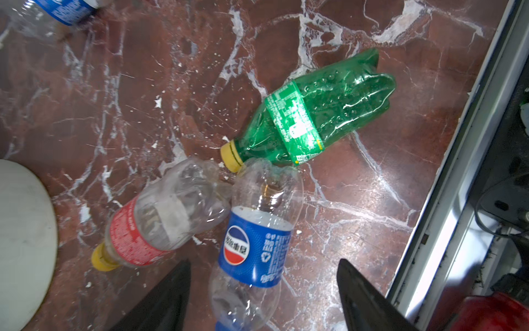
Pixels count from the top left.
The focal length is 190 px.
Q: Taking the point where the gripper's fingers meet when closed as the origin, give the x, y, z location of the green bottle in millimeters along the camera axes, x right, y down, z forward.
A: (62, -103, 65)
Q: what's the x/y/z offset of the blue label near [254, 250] from the fingertips in millimeters? camera axes: x right, y down, z forward
A: (-6, 8, 44)
